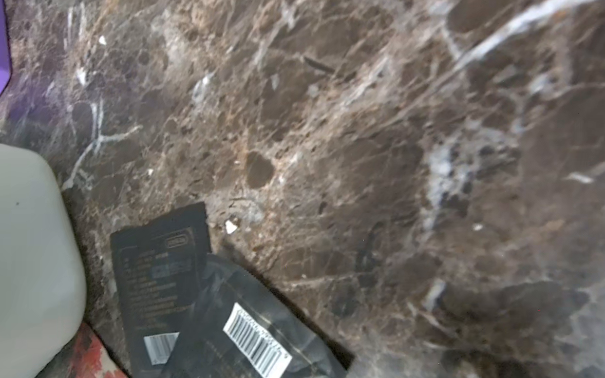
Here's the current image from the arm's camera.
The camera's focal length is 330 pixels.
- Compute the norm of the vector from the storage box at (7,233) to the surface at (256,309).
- 15.8 cm
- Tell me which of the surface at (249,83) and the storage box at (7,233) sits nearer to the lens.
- the surface at (249,83)
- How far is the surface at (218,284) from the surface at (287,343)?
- 4.3 cm
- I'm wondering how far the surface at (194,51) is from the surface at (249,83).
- 4.3 cm
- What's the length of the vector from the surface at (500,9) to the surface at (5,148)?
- 29.2 cm
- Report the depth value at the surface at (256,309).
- 14.6 cm
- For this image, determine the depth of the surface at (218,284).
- 15.6 cm
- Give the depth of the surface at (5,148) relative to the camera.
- 22.7 cm
